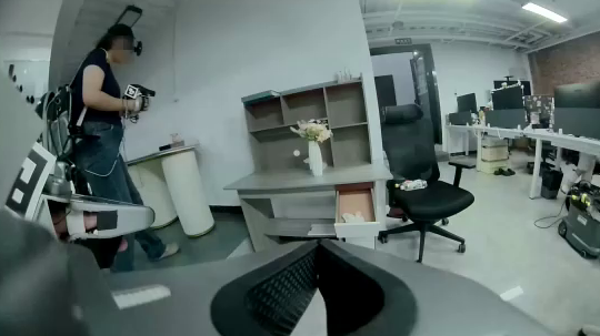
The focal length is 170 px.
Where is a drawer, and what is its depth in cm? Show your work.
Location: (351, 200)
Opposite edges: (336, 212), (375, 212)
Size in the image = 375 − 336 = 39 px
Real size ≈ 19.7 cm
Depth = focal length × real size / size in the image = 170 × 19.7 / 39 = 85.9 cm
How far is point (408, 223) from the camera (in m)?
1.39
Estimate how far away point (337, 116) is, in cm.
117.0
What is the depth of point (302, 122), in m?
0.93
